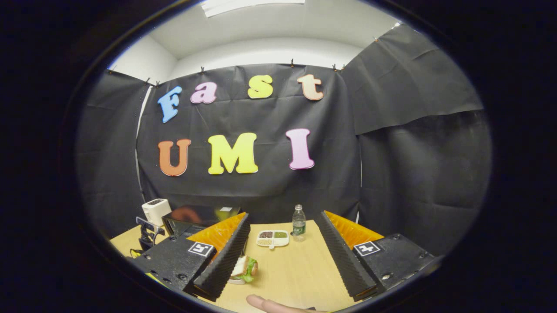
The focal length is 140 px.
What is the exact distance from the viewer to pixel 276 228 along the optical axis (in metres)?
0.721

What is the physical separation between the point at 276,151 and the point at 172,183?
2.642 ft

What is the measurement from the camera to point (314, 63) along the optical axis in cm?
98.8

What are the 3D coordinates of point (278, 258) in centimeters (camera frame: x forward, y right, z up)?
(43.3, -0.4, -45.2)

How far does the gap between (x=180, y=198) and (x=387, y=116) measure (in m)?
1.464

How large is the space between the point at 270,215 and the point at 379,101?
1118 mm

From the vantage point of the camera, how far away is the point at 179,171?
823 millimetres

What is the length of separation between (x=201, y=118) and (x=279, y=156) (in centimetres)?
67.2

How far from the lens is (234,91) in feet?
3.011

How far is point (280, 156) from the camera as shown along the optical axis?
929 millimetres

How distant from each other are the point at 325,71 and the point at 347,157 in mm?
866

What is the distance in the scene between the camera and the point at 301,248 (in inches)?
19.82

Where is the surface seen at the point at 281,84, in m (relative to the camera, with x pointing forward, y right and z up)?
(0.948, 0.012, 0.652)

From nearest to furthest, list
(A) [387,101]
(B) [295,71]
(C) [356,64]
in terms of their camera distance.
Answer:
(A) [387,101]
(C) [356,64]
(B) [295,71]

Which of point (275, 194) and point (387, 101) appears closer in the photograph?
point (387, 101)

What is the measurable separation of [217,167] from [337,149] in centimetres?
84.1

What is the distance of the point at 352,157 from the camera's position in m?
0.927

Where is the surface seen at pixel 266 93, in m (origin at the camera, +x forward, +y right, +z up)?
(0.943, -0.095, 0.556)

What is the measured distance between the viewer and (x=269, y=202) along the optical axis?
2.978 ft

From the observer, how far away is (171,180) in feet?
2.552

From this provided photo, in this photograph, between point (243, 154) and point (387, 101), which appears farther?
point (243, 154)

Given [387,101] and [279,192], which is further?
[279,192]

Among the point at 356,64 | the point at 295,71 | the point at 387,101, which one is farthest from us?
the point at 295,71
